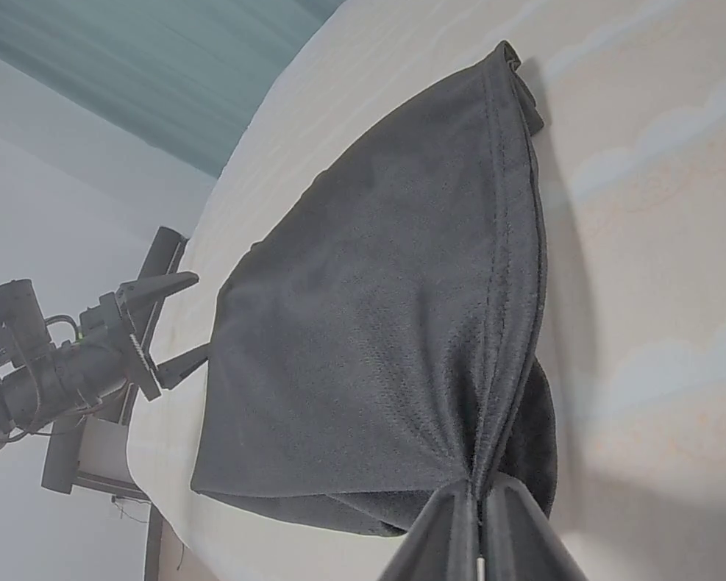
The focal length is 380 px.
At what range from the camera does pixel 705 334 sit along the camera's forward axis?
6.8 centimetres

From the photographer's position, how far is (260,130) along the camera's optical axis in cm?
94.0

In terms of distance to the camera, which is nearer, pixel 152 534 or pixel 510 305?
pixel 510 305

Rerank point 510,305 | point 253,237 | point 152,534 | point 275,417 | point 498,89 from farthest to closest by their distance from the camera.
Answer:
1. point 152,534
2. point 253,237
3. point 275,417
4. point 498,89
5. point 510,305

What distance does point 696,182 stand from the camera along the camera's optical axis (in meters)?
0.080

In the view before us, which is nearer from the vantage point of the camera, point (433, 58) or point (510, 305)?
point (510, 305)

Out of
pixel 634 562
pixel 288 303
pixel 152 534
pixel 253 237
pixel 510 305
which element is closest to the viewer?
pixel 634 562

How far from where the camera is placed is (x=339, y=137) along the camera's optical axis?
0.363 meters

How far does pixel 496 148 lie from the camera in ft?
0.452

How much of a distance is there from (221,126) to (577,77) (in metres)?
2.448

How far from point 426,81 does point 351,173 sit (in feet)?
0.340

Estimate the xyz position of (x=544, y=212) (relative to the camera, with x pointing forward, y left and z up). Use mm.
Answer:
(125, -64, 28)

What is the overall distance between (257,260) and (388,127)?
0.164m

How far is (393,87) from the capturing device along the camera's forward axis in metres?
0.306

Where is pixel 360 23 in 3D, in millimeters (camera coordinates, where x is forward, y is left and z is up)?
(617, 28, 480)

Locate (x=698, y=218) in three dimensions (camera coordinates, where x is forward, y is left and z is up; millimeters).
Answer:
(77, -91, 20)

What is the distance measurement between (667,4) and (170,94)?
2506 mm

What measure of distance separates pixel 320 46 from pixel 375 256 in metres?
0.931

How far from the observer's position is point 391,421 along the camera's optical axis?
13.0 cm

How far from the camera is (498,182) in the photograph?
0.131 m

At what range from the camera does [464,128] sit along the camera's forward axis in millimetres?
162

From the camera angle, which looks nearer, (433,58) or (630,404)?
(630,404)

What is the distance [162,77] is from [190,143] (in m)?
0.496
